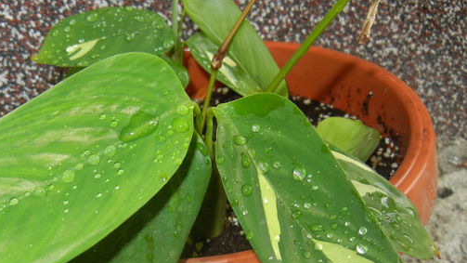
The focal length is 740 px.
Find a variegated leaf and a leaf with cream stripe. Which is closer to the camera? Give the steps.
Variegated leaf: pixel (317, 233), depth ≈ 35.1 cm
Leaf with cream stripe: pixel (104, 36), depth ≈ 46.1 cm
Compare the depths: 35.1 < 46.1
Closer: variegated leaf
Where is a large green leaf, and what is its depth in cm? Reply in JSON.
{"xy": [20, 192], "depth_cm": 32.7}
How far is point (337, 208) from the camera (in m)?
0.351
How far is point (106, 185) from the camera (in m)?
0.325
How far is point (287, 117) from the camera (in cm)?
36.2
